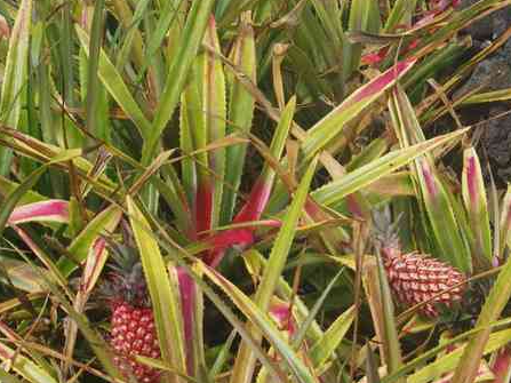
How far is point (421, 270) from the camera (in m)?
1.768
